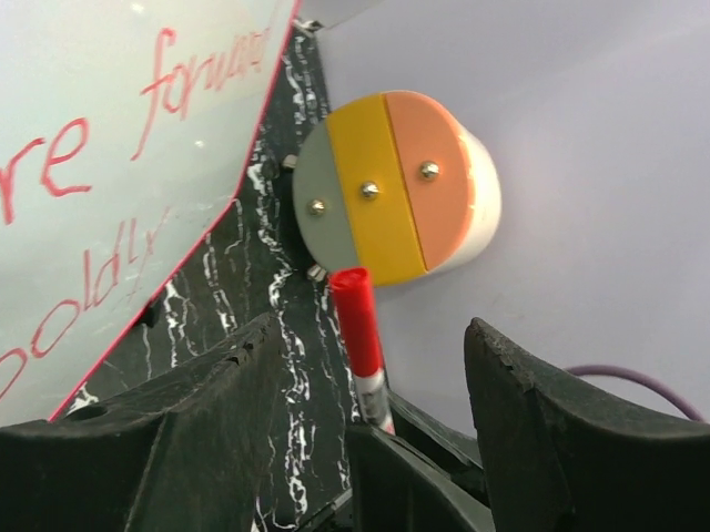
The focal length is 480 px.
[request] which one closer to gripper, the whiteboard at [94, 96] or the marker at [353, 293]?
[reply] the marker
